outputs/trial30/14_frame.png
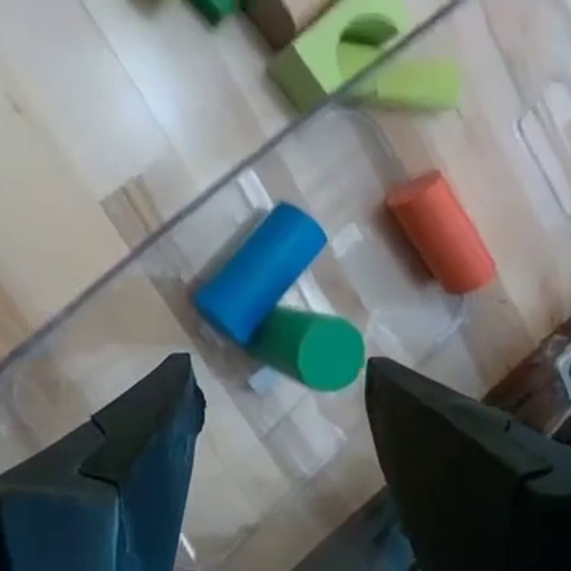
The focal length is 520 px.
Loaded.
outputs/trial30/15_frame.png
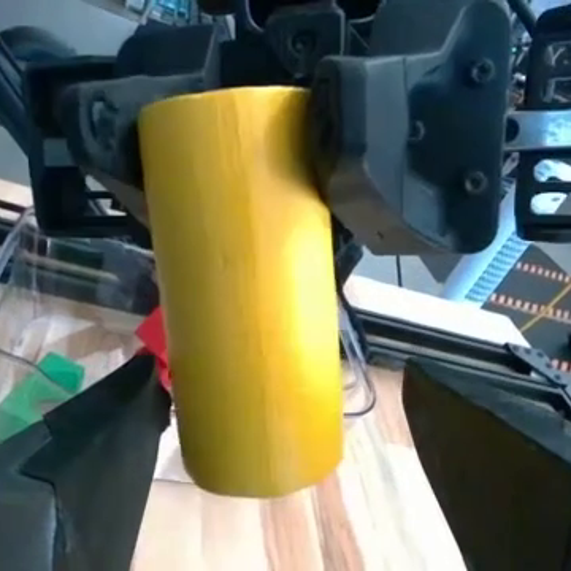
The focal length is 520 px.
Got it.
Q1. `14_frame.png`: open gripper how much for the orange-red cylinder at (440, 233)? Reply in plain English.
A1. Close to 3.1 centimeters.

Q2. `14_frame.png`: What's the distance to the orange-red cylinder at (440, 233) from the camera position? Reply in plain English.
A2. I'd say 25.8 centimeters.

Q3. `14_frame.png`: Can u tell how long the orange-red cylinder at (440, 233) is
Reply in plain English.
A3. 6.6 centimeters, roughly.

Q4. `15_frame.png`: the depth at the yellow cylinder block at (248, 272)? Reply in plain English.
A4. Somewhere near 7.8 centimeters.

